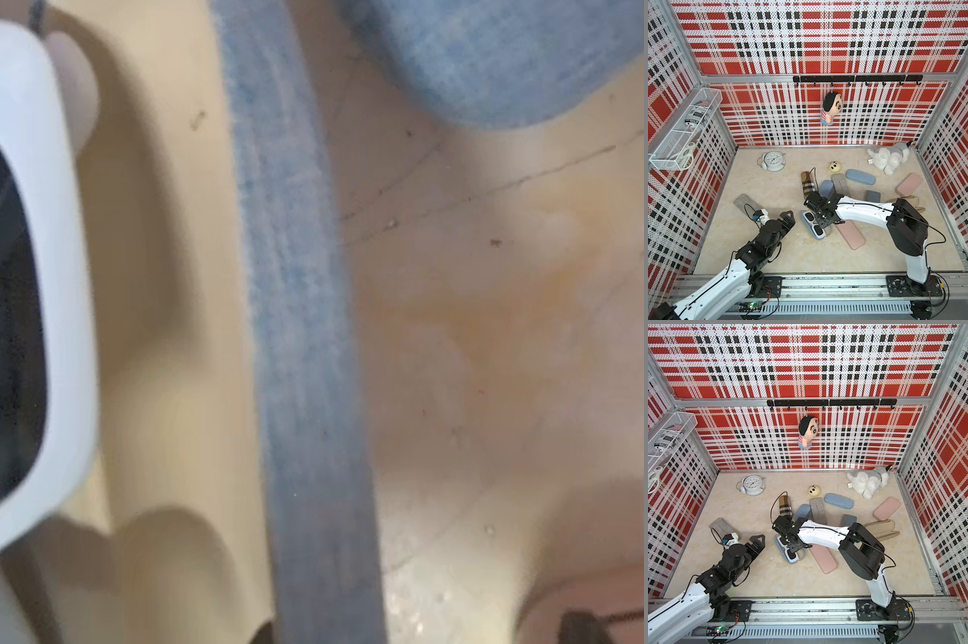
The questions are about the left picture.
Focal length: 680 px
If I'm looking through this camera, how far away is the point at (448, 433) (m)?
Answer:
I'd say 0.127 metres.
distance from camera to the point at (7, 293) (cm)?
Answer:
That's 9.7 centimetres.
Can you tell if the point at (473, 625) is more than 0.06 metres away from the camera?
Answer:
Yes
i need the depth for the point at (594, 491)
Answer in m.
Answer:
I'd say 0.129 metres.
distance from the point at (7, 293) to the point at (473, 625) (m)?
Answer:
My estimate is 0.100 metres.
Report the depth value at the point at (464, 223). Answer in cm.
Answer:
Depth: 12.0 centimetres.
